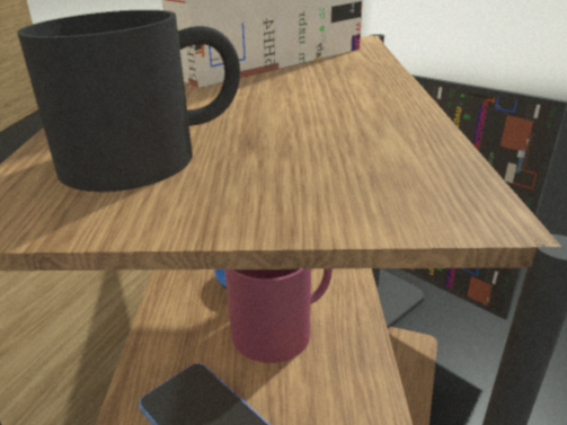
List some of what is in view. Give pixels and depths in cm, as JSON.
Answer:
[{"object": "mug", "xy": [120, 95], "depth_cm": 23.5}]

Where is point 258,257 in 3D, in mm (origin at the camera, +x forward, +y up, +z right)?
(210, -19, -11)

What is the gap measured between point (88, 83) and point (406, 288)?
35.58 inches

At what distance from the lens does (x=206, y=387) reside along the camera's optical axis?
0.467 m

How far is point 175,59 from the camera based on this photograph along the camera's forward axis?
25.7 cm

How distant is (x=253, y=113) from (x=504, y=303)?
612mm

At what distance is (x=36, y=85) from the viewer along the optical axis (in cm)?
23.9

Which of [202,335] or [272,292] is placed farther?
[202,335]

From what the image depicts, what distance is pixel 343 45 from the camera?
1.672 ft

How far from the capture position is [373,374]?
1.621ft

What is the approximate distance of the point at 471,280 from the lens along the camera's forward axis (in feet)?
2.732

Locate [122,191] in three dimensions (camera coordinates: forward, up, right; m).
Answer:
(0.258, 0.012, -0.087)

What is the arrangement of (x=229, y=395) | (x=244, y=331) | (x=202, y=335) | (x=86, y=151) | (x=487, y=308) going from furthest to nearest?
(x=487, y=308) → (x=202, y=335) → (x=244, y=331) → (x=229, y=395) → (x=86, y=151)

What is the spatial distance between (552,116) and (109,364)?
1034 millimetres

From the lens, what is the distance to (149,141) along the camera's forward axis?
0.254 metres

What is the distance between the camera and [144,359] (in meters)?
0.508

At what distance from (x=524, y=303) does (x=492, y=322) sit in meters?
0.815

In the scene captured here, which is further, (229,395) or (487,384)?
(487,384)
